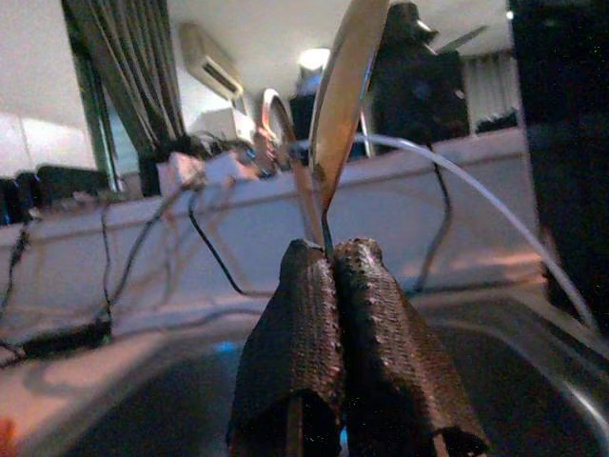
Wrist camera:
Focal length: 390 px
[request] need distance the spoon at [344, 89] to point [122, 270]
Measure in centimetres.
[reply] ~65.6cm.
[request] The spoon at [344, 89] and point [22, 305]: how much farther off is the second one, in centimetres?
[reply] ~60.8cm.
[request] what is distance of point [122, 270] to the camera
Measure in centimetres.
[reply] ~65.7cm.
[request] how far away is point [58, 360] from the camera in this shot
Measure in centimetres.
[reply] ~60.7cm.
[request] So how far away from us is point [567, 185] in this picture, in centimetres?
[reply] ~36.8cm.
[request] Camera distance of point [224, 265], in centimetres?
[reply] ~62.8cm.
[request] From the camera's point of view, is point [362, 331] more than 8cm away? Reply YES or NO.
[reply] NO.
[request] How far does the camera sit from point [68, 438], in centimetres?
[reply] ~37.5cm.
